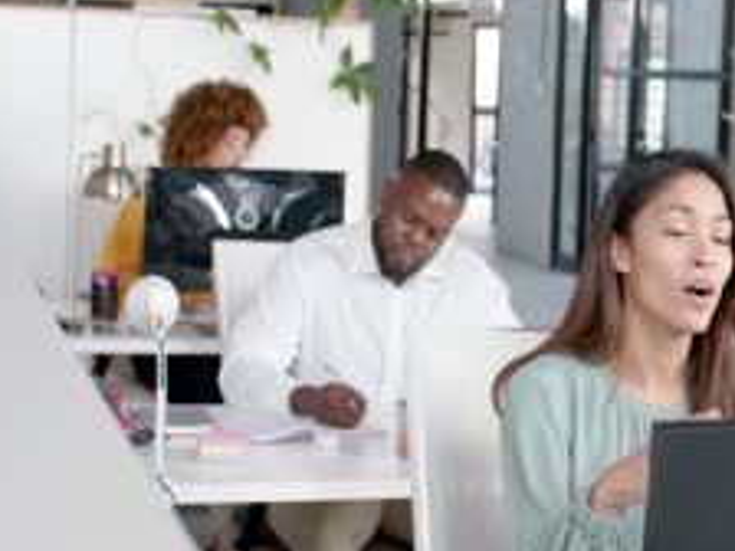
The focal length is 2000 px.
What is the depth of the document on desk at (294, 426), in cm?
402.0
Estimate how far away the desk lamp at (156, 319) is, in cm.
344.7
